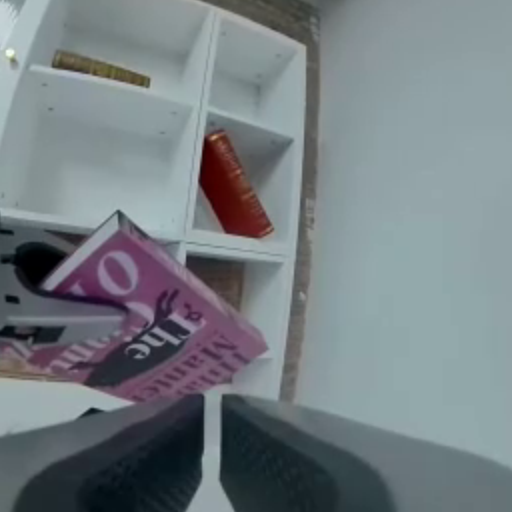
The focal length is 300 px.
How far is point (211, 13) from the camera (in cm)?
69.6
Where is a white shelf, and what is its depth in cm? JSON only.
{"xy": [103, 151], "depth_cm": 81.4}
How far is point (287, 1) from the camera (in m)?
1.167
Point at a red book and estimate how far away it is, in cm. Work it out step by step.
Location: (235, 189)
Endpoints: (204, 140), (252, 237)
Apparent span = √((252 − 204)² + (237 − 140)²) = 108 px
Physical span ≈ 25.7 cm
Distance from the camera = focal length × physical span / apparent span = 300 × 25.7 / 108 = 71.4 cm
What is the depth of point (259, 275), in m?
0.867
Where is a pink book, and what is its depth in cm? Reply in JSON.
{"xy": [181, 321], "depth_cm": 26.7}
